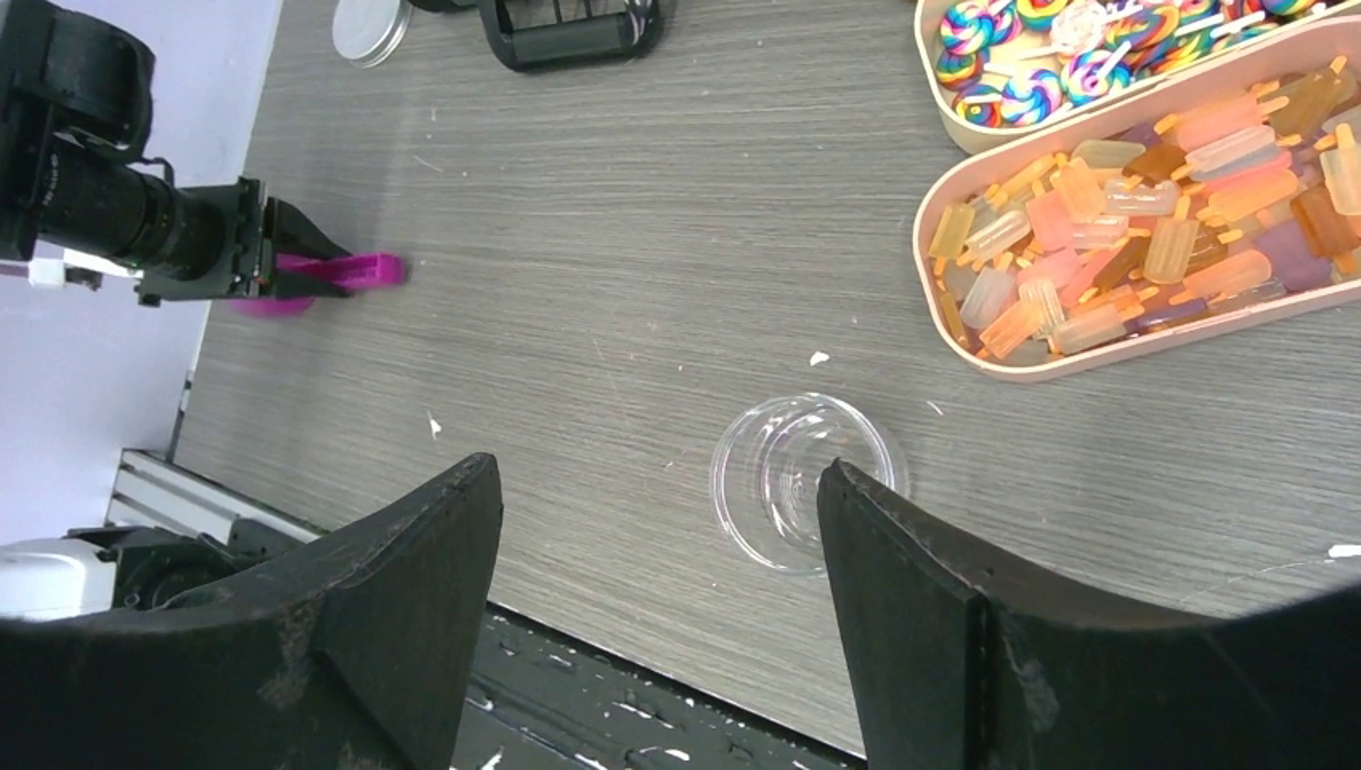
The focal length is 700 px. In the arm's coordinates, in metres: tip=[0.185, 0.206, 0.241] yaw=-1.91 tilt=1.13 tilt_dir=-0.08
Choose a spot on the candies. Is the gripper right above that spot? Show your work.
Candies: pixel (1124, 210)
Where the gripper would land: (883, 504)
Gap right in the image ≈ 0.114 m
Gap up in the image ≈ 0.122 m
Image right, in the arm's axes = (cos(yaw), sin(yaw)) = (cos(-1.91), sin(-1.91)) = (-0.333, -0.943)
Image up, in the arm's axes = (-sin(yaw), cos(yaw)) = (0.943, -0.333)
Move = gap right * image right + gap up * image up = 0.114 * (-0.333, -0.943) + 0.122 * (0.943, -0.333) = (0.077, -0.148) m
Target = tip + move = (0.185, 0.206) + (0.077, -0.148) = (0.262, 0.058) m
Length of the move = sqrt(0.077^2 + (-0.148)^2) = 0.167 m
Lined up (within 0.02 m)? 0.167 >= 0.02, so no
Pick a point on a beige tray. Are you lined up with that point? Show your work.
Beige tray: pixel (1060, 374)
Where the gripper would land: (883, 504)
Gap right in the image ≈ 0.083 m
Gap up in the image ≈ 0.055 m
Image right, in the arm's axes = (cos(yaw), sin(yaw)) = (cos(-1.91), sin(-1.91)) = (-0.333, -0.943)
Image up, in the arm's axes = (-sin(yaw), cos(yaw)) = (0.943, -0.333)
Move = gap right * image right + gap up * image up = 0.083 * (-0.333, -0.943) + 0.055 * (0.943, -0.333) = (0.024, -0.097) m
Target = tip + move = (0.185, 0.206) + (0.024, -0.097) = (0.209, 0.109) m
Length of the move = sqrt(0.024^2 + (-0.097)^2) = 0.100 m
Lined up (within 0.02 m)? 0.100 >= 0.02, so no
